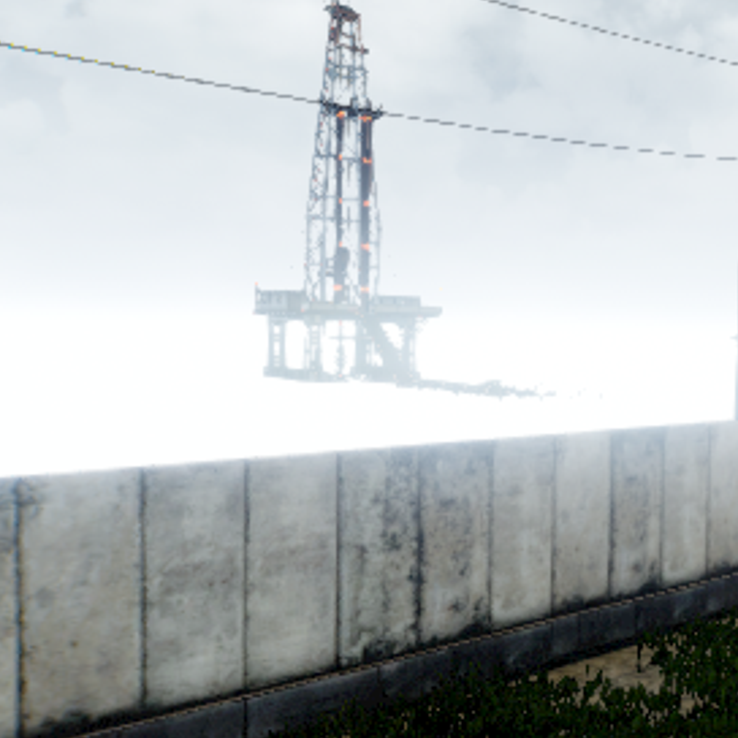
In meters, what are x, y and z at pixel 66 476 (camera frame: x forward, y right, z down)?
(10.66, -3.17, 1.21)

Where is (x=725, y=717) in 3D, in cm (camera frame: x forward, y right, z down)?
(1102, 482, 477)

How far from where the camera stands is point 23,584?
415 inches

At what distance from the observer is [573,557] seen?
13924 millimetres

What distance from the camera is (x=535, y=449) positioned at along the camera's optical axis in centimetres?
1348

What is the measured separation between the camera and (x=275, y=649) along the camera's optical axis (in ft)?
38.7

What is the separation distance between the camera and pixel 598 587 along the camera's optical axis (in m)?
14.2

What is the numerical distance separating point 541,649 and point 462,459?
351 cm

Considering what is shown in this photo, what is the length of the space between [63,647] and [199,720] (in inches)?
74.2

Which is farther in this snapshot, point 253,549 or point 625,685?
point 625,685

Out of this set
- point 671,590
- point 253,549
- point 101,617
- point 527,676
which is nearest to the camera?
point 101,617

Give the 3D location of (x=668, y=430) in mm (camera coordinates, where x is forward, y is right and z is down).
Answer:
(14749, 5380, 1145)

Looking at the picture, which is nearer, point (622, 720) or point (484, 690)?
point (622, 720)

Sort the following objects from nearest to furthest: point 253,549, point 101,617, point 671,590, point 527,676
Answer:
point 101,617
point 253,549
point 527,676
point 671,590

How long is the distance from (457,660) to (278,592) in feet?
10.1

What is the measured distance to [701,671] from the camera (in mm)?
12506

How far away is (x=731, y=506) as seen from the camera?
15584mm

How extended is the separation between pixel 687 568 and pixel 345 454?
725 cm

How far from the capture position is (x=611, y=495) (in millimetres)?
14226

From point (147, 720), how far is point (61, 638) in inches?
57.5

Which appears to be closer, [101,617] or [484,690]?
[101,617]

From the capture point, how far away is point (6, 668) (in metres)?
10.5

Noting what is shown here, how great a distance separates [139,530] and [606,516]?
7.31 metres
